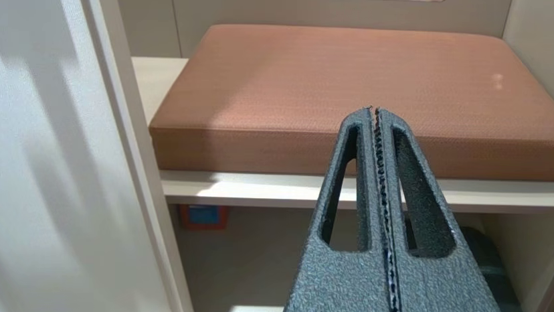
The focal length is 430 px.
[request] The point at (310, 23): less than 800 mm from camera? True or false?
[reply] False.
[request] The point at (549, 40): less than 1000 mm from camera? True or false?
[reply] True.
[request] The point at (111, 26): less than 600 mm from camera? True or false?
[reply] True.
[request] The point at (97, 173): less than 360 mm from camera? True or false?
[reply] False.
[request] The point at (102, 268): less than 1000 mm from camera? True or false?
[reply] True.
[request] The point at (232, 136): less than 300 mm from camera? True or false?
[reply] False.
